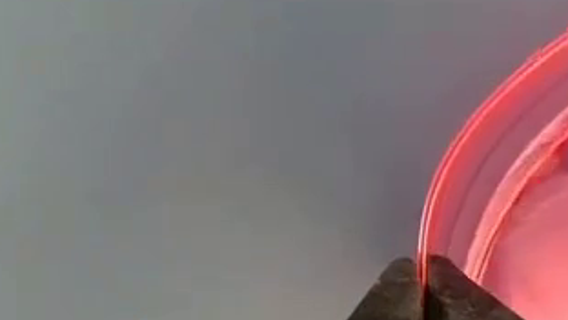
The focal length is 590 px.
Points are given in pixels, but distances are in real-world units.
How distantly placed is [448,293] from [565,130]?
38 mm

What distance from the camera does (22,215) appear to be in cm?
10.5

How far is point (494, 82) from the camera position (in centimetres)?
9.4

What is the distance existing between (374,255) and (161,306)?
4.1 cm

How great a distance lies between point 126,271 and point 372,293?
0.05m

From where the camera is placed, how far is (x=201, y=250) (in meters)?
0.11

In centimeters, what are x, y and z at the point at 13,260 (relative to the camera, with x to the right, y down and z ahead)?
(-4.6, 1.8, 10.9)

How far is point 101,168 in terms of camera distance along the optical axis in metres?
0.10

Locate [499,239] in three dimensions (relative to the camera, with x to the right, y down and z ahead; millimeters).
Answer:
(40, 15, 105)

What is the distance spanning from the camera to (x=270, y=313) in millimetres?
116

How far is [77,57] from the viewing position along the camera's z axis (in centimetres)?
9.3

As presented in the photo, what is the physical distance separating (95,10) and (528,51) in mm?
66

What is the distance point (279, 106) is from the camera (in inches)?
3.79

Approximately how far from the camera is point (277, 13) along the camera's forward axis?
0.09 meters

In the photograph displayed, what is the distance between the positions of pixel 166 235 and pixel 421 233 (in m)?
0.05

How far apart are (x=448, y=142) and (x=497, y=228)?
0.065 feet

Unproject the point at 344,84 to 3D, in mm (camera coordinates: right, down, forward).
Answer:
(10, -12, 95)

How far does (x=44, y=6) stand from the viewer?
0.09 metres
